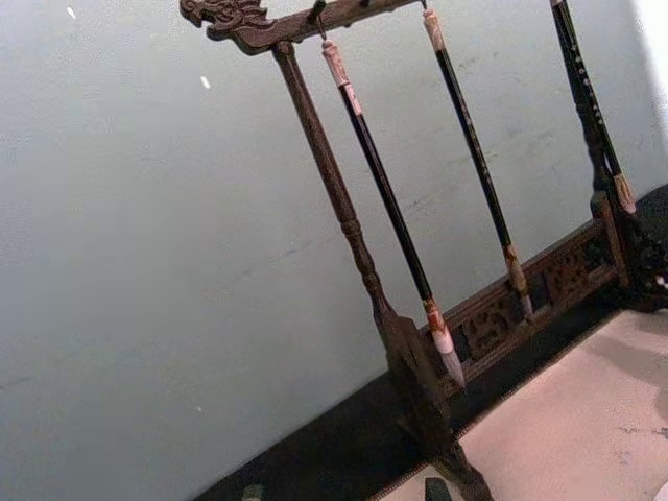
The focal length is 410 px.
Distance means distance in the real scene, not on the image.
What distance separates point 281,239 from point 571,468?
0.981 ft

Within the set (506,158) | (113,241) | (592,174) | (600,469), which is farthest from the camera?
(592,174)

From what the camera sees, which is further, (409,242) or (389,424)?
(389,424)

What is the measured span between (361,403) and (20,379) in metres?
0.31

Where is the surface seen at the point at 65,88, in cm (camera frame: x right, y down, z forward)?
(-21.9, -12.6, 32.9)

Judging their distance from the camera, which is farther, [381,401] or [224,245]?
[224,245]

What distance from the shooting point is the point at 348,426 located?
34.0cm

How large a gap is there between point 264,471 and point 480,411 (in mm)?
174

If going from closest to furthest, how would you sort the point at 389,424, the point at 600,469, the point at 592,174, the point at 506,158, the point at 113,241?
1. the point at 600,469
2. the point at 389,424
3. the point at 113,241
4. the point at 506,158
5. the point at 592,174

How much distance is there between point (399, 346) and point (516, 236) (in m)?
0.33

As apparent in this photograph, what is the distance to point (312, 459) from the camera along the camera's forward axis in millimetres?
319

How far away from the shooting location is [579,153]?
0.52 meters

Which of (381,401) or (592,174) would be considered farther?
(592,174)

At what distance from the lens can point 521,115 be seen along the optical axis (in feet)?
1.57

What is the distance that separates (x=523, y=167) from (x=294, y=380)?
0.37 metres

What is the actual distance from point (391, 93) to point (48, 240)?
0.35 metres

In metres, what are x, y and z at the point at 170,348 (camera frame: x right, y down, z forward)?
(-0.163, 0.102, 0.404)

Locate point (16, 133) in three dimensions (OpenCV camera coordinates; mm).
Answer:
(-255, -89, 325)

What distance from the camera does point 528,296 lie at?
312 millimetres

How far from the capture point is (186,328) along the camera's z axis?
1.329ft

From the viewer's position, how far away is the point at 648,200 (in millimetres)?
535

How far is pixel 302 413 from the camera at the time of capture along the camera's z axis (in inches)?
18.38

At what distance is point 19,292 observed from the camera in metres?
0.35
